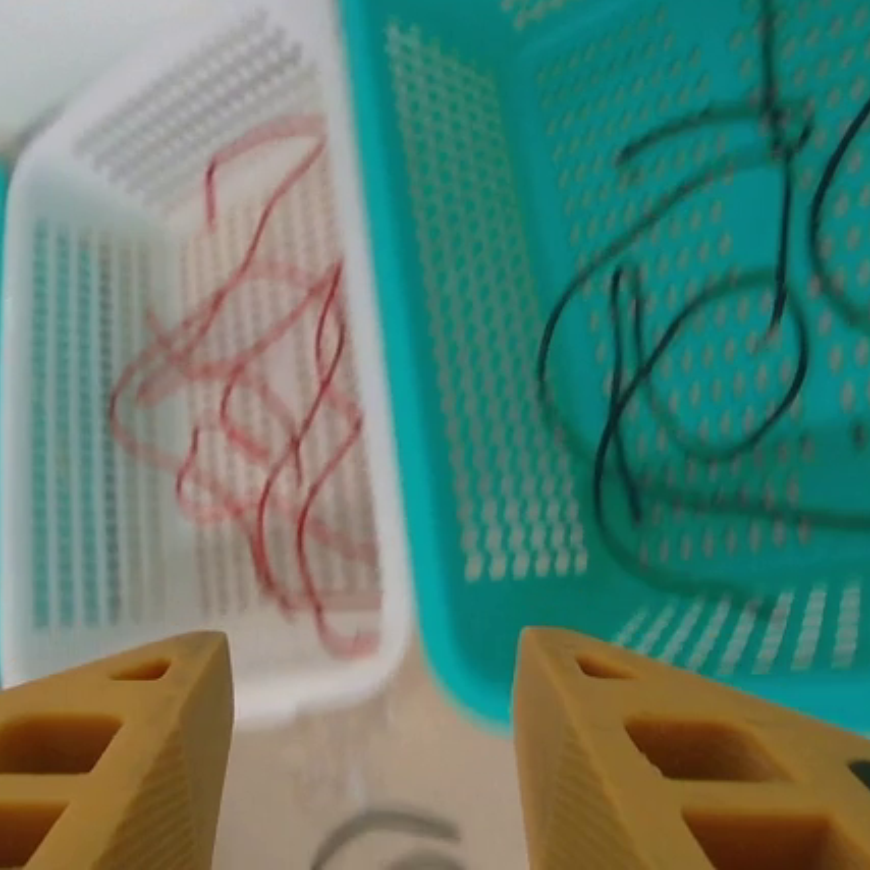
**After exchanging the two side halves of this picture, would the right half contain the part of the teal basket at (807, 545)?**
no

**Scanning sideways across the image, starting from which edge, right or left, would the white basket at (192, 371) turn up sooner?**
left

